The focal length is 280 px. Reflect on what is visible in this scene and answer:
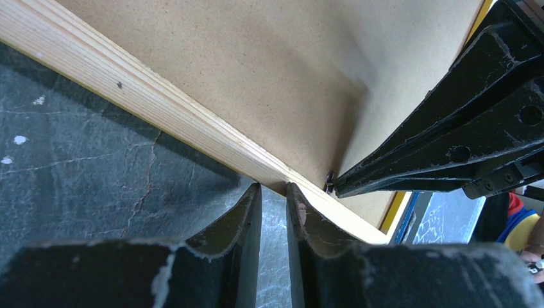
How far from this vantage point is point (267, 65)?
135 millimetres

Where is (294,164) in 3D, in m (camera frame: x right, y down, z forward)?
(0.010, 0.006, 0.164)

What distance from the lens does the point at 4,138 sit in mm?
85

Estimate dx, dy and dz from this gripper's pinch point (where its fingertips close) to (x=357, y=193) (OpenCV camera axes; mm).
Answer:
(56, 7, 35)

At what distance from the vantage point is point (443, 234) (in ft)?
1.587

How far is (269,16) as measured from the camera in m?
0.129

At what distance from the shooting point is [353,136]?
19.9 centimetres

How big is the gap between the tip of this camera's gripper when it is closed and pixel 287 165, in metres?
0.017

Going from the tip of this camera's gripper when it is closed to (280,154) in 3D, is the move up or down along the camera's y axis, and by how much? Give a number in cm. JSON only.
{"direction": "up", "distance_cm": 1.9}

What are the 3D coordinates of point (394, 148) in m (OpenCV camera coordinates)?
(0.067, -0.004, 0.158)

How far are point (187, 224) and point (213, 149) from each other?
44mm

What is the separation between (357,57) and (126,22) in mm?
137

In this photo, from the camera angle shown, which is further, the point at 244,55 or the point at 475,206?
the point at 475,206

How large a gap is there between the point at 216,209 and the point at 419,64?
212 mm

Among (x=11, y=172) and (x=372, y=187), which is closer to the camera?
(x=11, y=172)

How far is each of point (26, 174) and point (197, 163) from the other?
6.1 centimetres

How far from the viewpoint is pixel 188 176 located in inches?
5.15

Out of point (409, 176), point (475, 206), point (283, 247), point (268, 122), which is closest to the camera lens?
point (268, 122)

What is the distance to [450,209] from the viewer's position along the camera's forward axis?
47.3 cm

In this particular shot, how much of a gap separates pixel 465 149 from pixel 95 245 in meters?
0.149

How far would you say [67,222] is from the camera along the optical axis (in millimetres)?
102

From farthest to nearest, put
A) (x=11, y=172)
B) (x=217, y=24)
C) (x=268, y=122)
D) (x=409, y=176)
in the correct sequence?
1. (x=409, y=176)
2. (x=268, y=122)
3. (x=217, y=24)
4. (x=11, y=172)

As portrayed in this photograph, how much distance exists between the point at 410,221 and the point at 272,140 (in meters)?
0.272

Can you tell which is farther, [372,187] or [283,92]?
[372,187]

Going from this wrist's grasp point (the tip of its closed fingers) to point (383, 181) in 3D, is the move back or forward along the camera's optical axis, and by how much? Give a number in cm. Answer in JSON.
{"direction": "forward", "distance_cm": 2.1}

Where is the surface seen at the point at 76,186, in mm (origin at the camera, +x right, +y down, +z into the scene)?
(-73, 12, 101)

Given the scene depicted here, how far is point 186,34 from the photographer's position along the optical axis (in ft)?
0.348
